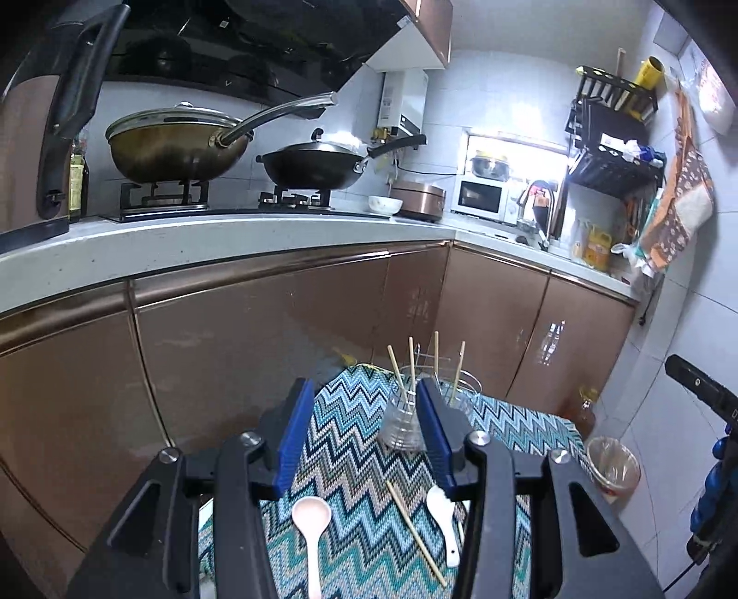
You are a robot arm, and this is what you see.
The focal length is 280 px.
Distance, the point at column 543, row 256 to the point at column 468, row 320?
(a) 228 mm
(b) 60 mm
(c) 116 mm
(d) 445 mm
d
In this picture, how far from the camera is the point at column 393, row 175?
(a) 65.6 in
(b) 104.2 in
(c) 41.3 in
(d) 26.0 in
a
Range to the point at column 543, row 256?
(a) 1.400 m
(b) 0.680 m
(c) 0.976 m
c
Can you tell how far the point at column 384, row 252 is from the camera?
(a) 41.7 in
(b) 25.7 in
b
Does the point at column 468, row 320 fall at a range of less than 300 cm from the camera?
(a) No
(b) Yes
b
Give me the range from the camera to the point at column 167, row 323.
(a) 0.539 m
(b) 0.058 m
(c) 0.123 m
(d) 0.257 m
d
